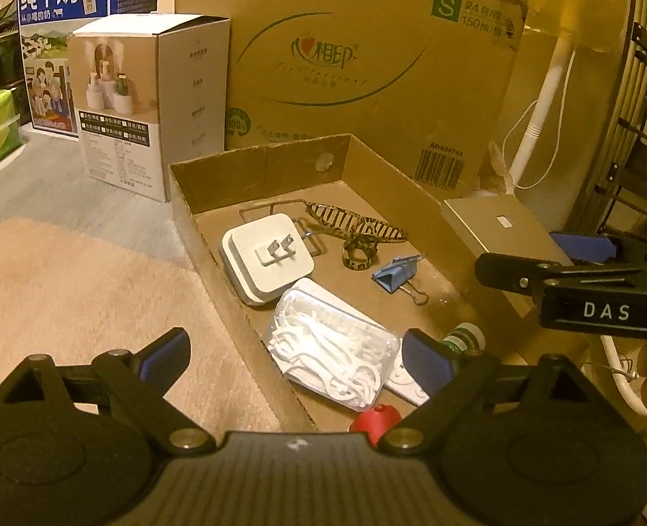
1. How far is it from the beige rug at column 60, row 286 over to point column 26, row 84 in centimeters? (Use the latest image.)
about 40.1 cm
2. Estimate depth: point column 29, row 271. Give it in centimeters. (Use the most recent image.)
about 26.1 cm
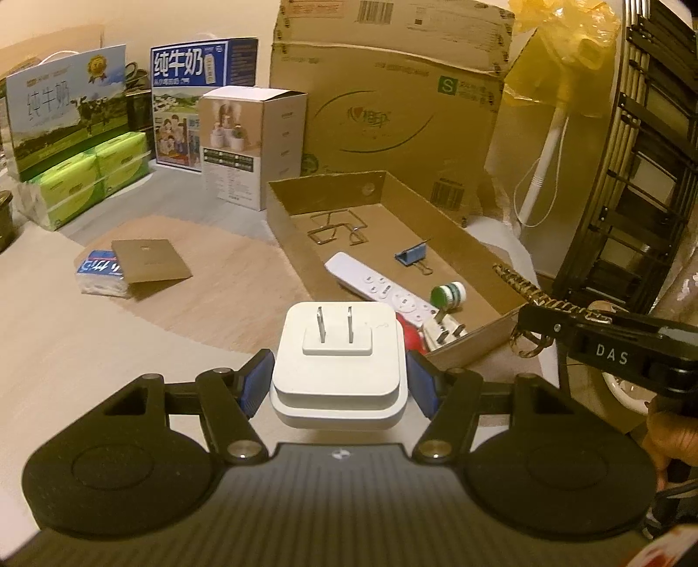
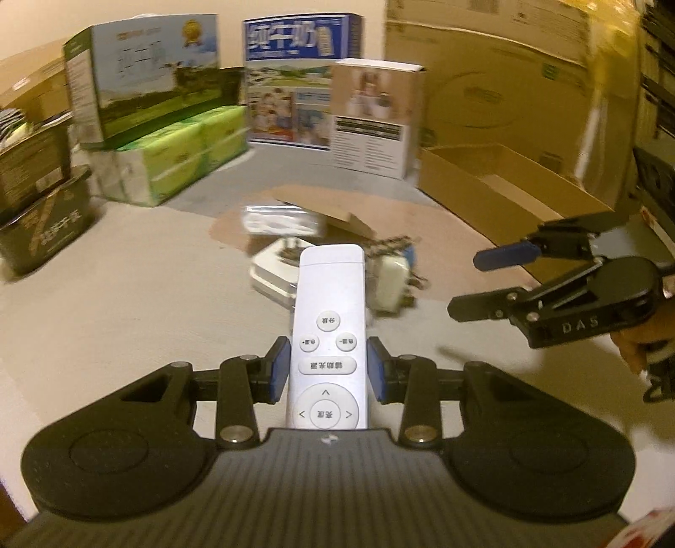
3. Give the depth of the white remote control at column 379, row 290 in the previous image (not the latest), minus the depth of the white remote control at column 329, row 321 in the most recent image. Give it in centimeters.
21.5 cm
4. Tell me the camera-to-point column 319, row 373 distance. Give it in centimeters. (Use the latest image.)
about 13.8 cm
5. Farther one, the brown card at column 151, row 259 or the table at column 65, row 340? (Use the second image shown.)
the brown card
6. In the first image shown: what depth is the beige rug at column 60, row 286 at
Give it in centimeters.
about 25.9 cm
